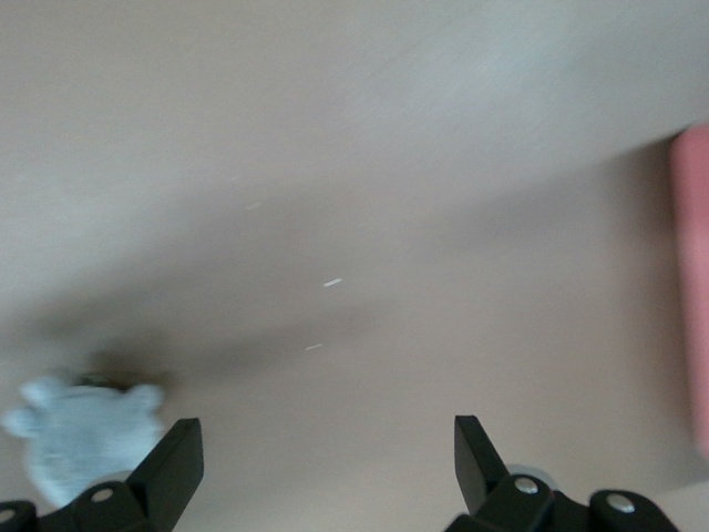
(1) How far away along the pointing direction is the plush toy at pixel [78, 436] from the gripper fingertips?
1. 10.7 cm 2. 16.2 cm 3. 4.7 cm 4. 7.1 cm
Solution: 2
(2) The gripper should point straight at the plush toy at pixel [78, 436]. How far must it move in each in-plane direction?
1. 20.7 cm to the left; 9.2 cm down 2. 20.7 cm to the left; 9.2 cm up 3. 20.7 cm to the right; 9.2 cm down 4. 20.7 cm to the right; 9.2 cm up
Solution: 1
